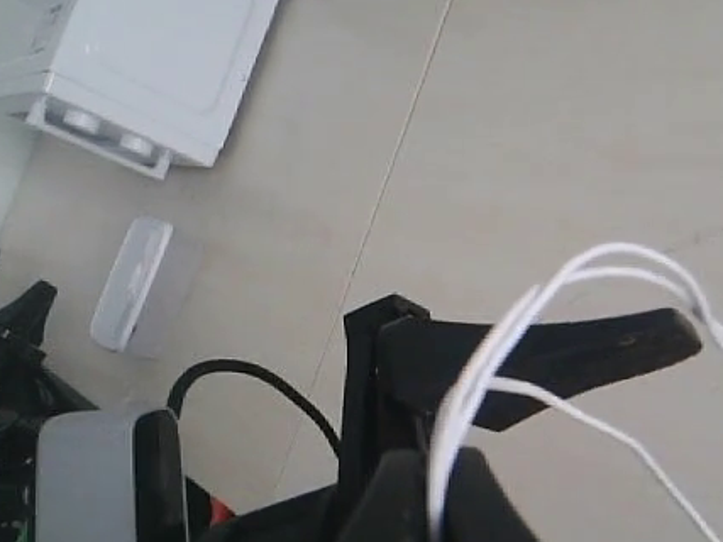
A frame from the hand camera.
Please tell me the depth of the white box near (153, 58) as seen from the camera. Reply in plain English. Maybe 112.9 centimetres.
Need depth of point (193, 63) from the camera. Reply in plain English. Depth: 116.0 centimetres.
What depth does the camera see point (461, 2) at? Reply in plain English. About 88.4 centimetres.
How far from the camera would you say point (639, 136) is? Reply in plain English. Estimated at 64.1 centimetres.
Find which of point (444, 173) and point (22, 190) lies farther from the camera. Reply in plain English. I think point (22, 190).
